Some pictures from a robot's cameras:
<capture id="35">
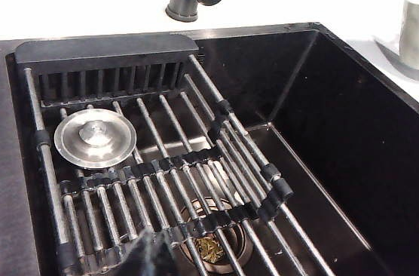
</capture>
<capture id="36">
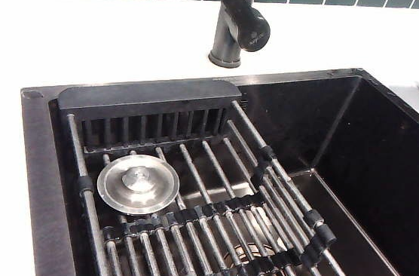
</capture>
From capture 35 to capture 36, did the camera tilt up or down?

up

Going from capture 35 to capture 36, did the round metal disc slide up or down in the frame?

down

